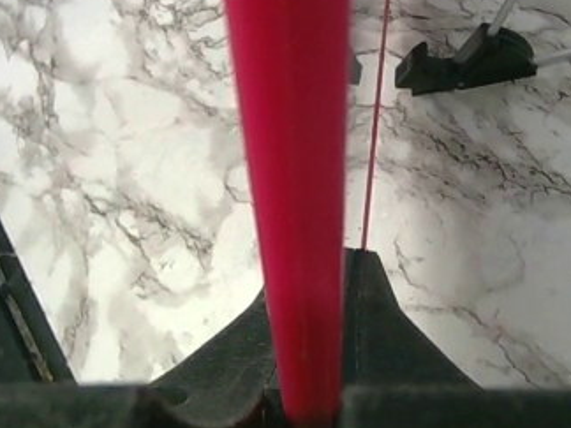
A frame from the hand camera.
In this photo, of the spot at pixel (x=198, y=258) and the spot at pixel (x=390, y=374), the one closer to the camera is the spot at pixel (x=390, y=374).
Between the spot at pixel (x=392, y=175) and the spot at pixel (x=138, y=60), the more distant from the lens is the spot at pixel (x=138, y=60).
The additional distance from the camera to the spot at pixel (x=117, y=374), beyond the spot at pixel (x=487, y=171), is 8 cm.
